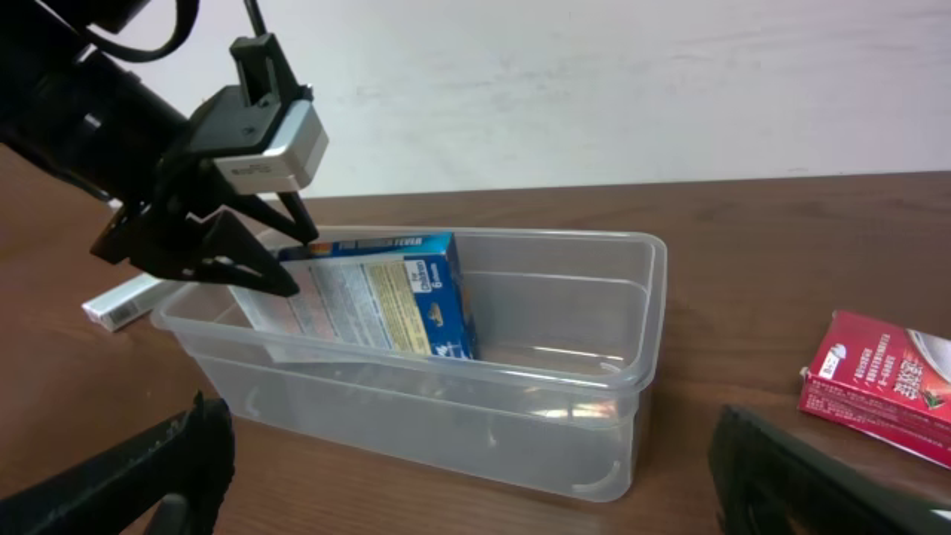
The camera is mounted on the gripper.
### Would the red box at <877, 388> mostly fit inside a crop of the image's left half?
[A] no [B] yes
A

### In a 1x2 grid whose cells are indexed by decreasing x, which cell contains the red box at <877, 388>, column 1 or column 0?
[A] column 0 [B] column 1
A

